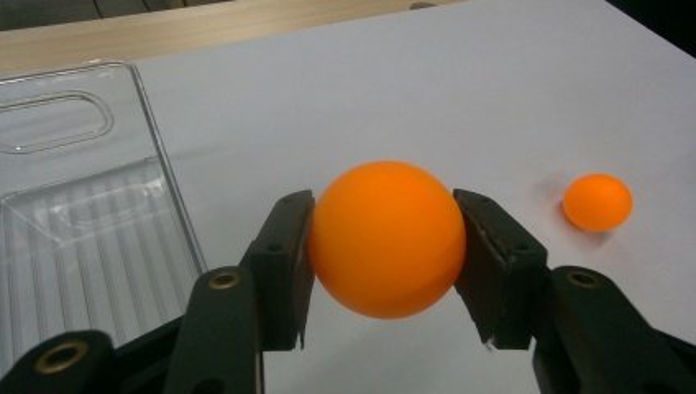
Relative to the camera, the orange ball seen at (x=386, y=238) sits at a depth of 3 in.
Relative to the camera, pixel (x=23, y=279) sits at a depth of 7 in.
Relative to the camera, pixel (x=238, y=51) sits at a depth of 12 in.
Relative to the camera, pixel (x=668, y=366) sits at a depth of 2 in.
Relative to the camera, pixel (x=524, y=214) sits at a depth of 10 in.
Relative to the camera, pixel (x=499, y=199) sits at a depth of 10 in.
